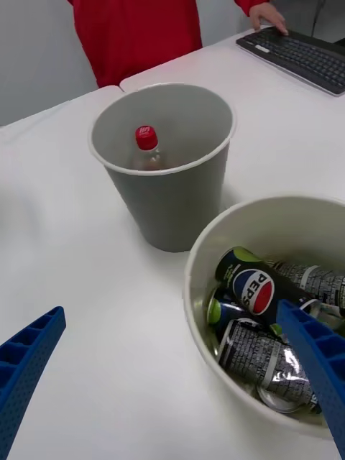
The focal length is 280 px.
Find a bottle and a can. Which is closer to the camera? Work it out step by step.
Bottle: at (147, 154), depth ≈ 43.4 cm
Can: at (249, 280), depth ≈ 31.0 cm
Depths: 31.0 < 43.4
Closer to the camera: can
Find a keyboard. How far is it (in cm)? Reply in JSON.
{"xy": [323, 65], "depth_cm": 80.4}
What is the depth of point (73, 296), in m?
0.504
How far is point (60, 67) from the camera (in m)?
1.414
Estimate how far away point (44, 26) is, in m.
1.283
